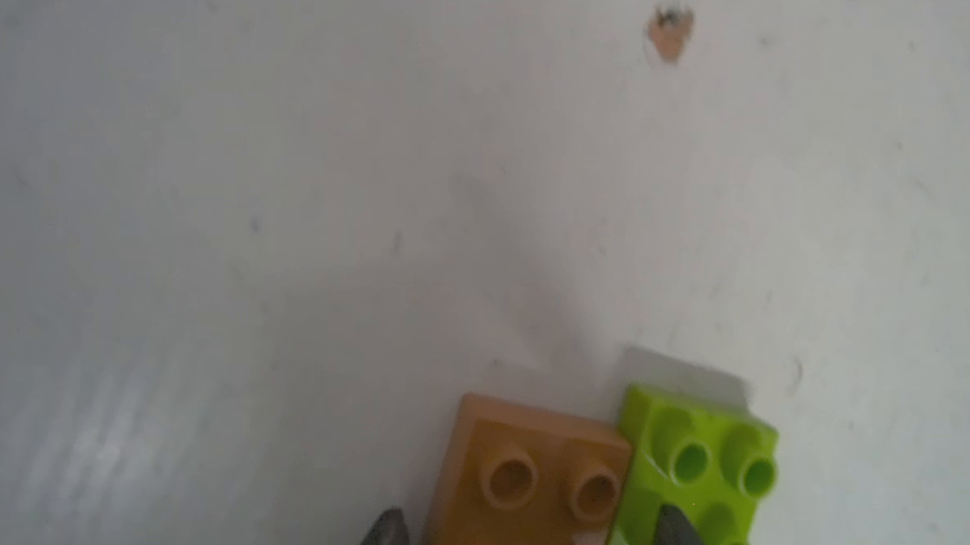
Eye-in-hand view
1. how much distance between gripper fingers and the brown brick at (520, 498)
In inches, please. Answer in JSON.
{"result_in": 0.2}
